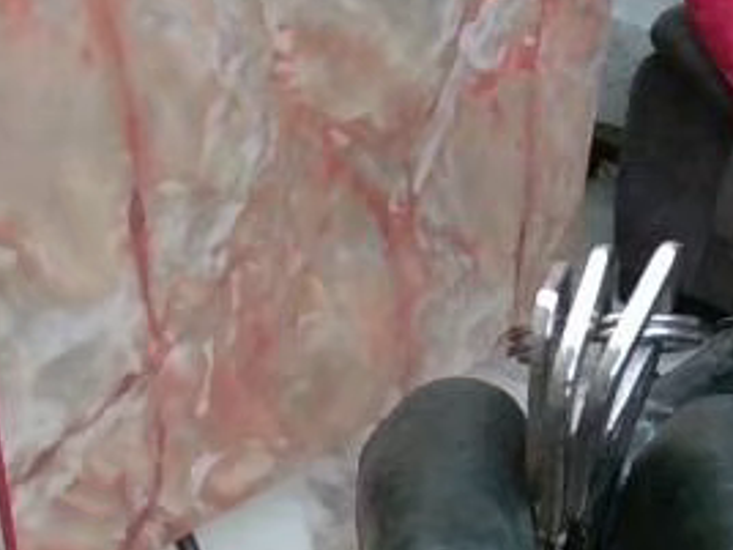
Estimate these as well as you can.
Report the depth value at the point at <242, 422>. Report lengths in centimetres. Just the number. 103.5
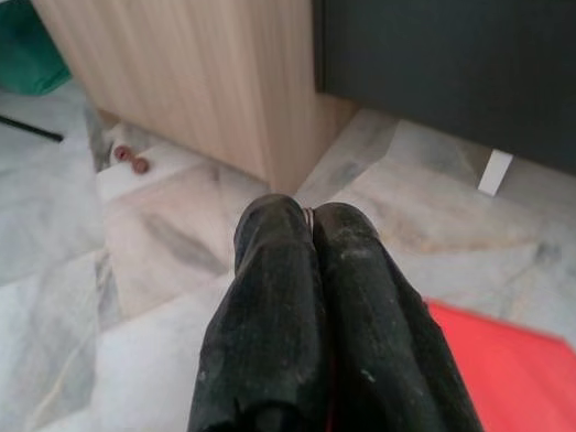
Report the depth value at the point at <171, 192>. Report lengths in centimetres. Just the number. 101.6
